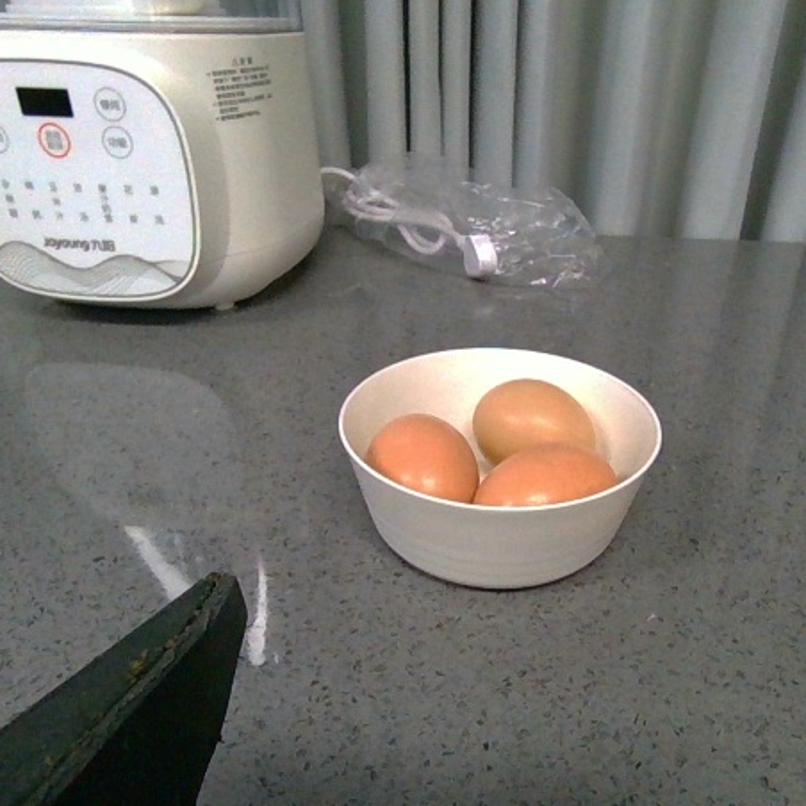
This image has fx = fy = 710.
wrist view, how much up or down to line the jaws with the cream electric cooker? Roughly is fine. Answer in a sentence.
For the arm to point straight at the cream electric cooker, its up/down shift in the gripper's own frame is 17 mm up.
What's the depth to the cream electric cooker? Roughly is fine. Answer in a sentence.
Seen from the camera, the cream electric cooker lies at a depth of 386 mm.
Right or left: which way to slide the gripper toward the cream electric cooker? Answer in a sentence.
To bring the tool in line with the cream electric cooker, nudge it left.
How much left-right adjustment before the fingers are lined up with the egg at pixel [418, 450]? Roughly is fine. Answer in a sentence.
For the fingers to line up with the egg at pixel [418, 450], the hand should shift 24 mm left.
Determine the left-right offset of the bowl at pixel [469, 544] from the fingertips. Roughly is fine. Answer in a sentence.
The lateral move that lines the hand up with the bowl is 6 mm left.
